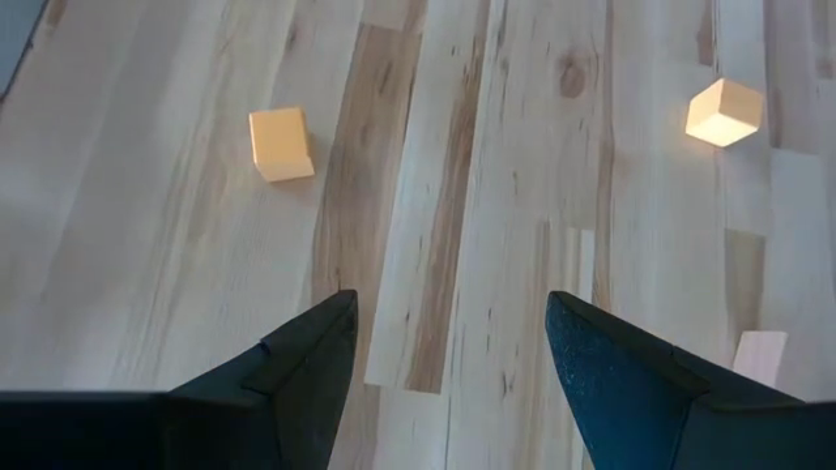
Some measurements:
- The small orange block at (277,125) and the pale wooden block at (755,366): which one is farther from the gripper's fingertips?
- The pale wooden block
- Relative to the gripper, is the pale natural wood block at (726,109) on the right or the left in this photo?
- Right
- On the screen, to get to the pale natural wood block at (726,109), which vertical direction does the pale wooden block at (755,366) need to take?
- Up
